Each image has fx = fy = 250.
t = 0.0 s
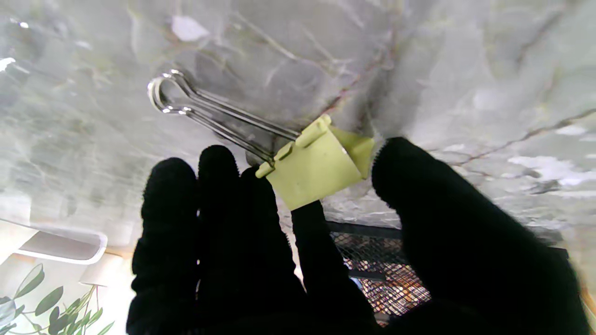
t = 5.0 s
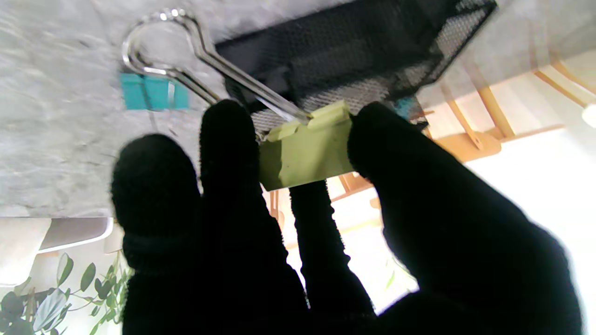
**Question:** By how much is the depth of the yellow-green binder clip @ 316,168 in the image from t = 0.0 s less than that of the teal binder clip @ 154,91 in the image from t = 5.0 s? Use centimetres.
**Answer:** 10.8

